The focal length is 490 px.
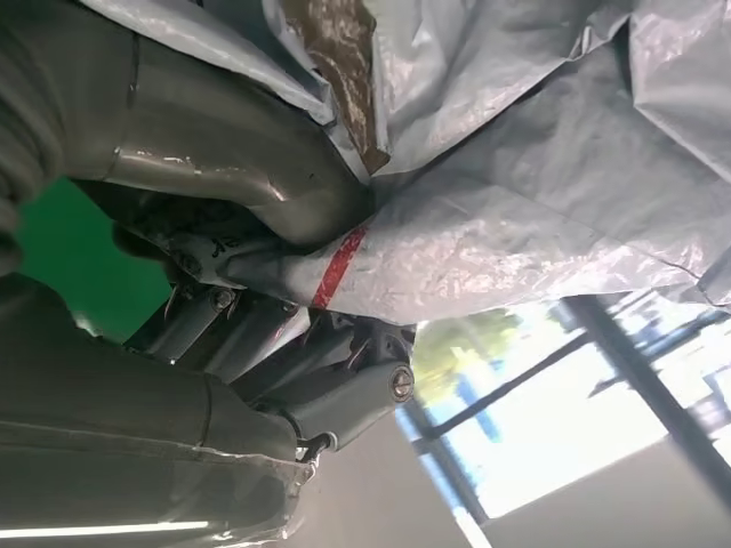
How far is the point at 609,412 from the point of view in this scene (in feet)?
8.01

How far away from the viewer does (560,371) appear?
259.5 centimetres

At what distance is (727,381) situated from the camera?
7.336 ft

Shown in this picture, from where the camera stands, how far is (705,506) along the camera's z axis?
7.082 ft

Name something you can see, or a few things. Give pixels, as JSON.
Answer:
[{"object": "wrinkled package", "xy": [569, 206]}]

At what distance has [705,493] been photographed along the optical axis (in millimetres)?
2171

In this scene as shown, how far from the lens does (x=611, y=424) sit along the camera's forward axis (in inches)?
95.34

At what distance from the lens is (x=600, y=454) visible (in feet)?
7.93

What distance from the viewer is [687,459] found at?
2237 millimetres

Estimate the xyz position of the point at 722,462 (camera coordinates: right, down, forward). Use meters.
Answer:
(1.602, 0.849, 2.172)
